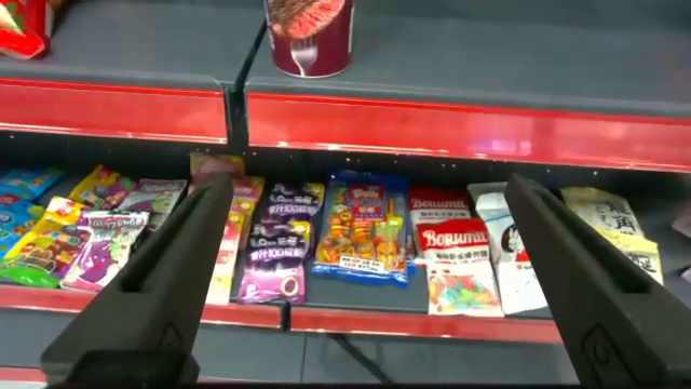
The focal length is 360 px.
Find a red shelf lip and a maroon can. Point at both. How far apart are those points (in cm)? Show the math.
Red shelf lip: at (310, 319), depth ≈ 57.3 cm
Maroon can: at (310, 23), depth ≈ 23.9 cm
Offset in the image plane ≈ 31.0 cm
Depth offset = 57.3 − 23.9 = 33.4 cm
Straight-line distance = √(offset in the image plane² + depth offset²) = √(31.0² + 33.4²) = 45.6 cm
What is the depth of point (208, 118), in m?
0.270
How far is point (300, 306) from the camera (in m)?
0.570
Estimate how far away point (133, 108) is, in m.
0.272
